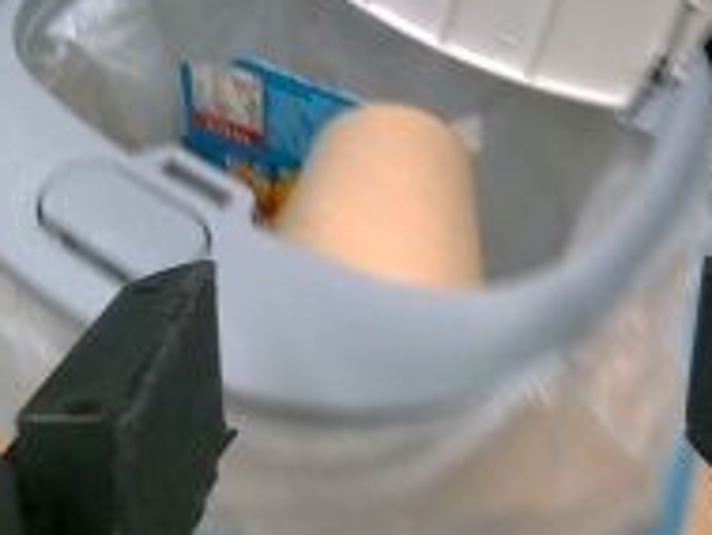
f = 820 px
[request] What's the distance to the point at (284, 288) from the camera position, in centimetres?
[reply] Approximately 16.8cm.
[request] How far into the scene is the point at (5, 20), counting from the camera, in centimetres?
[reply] 21.6cm.
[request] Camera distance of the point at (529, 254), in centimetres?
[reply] Estimated at 30.1cm.
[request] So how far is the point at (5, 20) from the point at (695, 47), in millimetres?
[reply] Looks like 188mm.
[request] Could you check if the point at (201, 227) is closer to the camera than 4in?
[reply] no
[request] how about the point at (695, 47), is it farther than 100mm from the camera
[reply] yes
